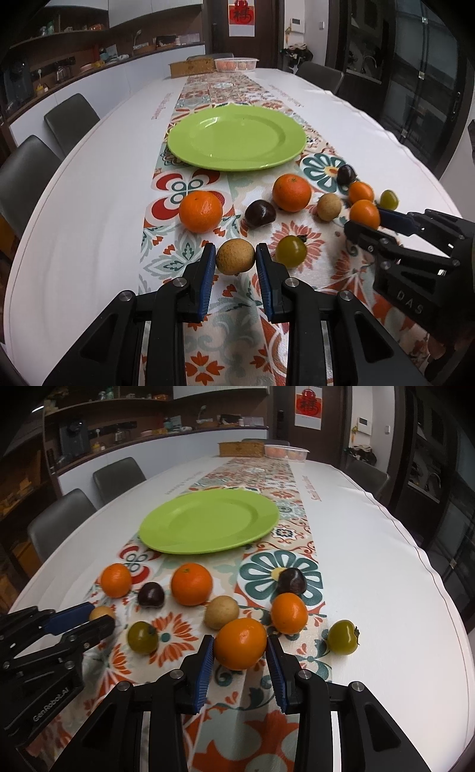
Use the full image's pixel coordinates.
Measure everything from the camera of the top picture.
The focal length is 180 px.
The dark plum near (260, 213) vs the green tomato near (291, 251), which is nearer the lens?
green tomato
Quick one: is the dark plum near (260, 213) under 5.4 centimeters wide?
yes
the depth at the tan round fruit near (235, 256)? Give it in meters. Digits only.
0.115
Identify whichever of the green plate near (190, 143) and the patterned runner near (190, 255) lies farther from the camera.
green plate
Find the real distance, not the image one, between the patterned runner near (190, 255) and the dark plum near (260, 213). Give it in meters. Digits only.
0.074
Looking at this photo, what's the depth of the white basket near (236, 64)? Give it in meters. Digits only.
0.823
